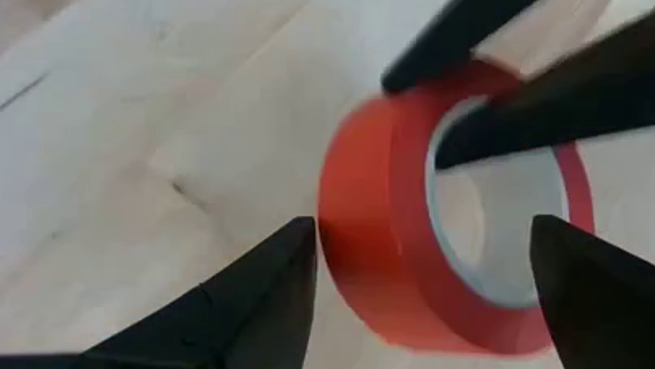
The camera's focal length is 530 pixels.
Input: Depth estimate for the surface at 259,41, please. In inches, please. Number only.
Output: 6.6
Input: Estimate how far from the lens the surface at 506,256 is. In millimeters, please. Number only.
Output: 129
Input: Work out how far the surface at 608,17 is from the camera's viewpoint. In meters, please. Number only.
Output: 0.207
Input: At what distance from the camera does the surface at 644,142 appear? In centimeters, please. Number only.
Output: 19.3
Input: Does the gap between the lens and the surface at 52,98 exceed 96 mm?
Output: yes
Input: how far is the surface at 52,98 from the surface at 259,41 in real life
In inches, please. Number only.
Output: 2.3
